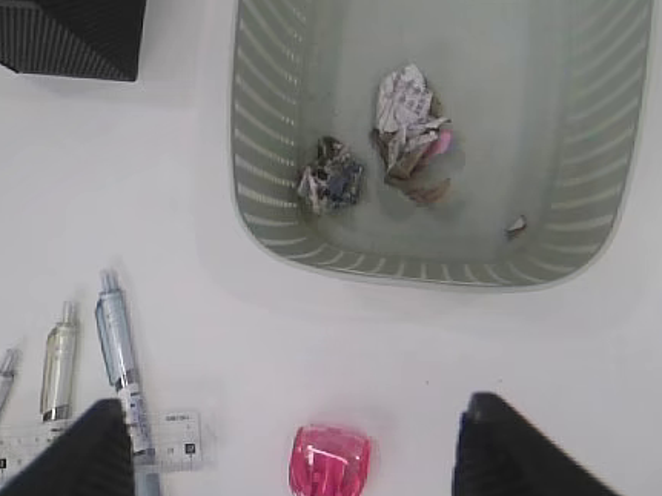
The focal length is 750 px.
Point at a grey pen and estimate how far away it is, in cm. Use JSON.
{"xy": [111, 310], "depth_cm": 39.2}
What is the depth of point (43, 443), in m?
0.39
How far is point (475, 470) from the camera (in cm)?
10.6
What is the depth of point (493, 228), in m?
0.37
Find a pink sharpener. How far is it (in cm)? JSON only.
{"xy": [329, 461], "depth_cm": 35.8}
